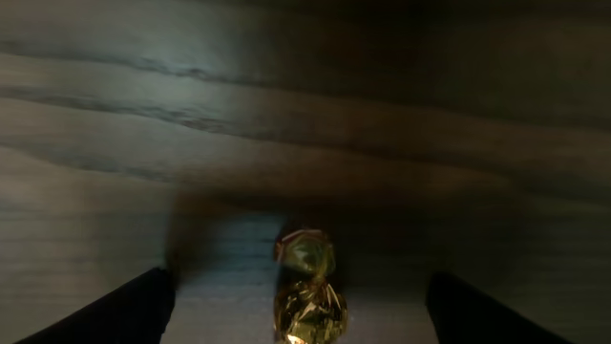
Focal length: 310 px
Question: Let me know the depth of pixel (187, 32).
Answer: I'd say 7.6 centimeters.

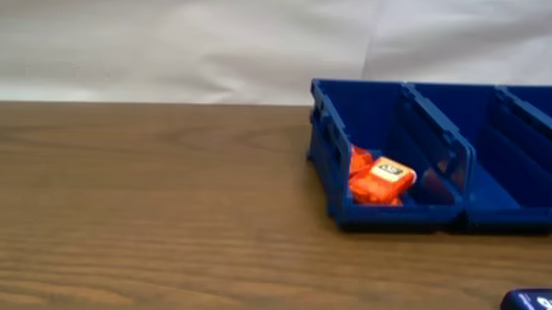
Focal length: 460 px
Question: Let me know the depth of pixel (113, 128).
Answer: I'd say 53.7 centimeters.

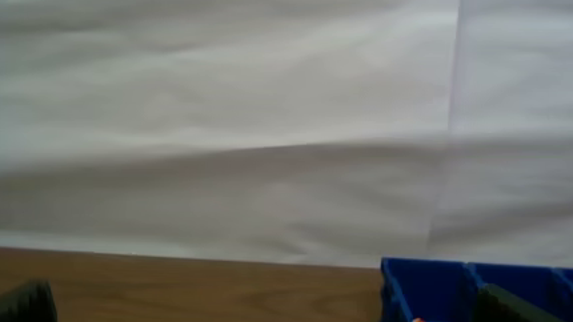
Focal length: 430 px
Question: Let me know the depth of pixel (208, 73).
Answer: I'd say 59.1 centimeters.

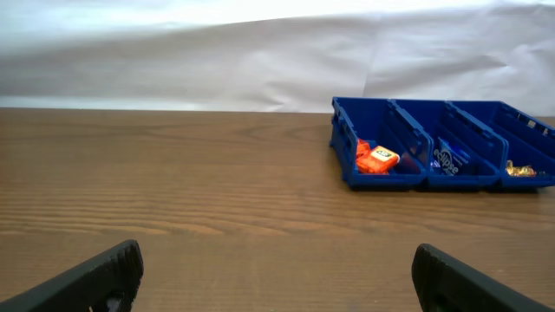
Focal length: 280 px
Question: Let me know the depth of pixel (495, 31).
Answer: I'd say 53.8 centimeters.

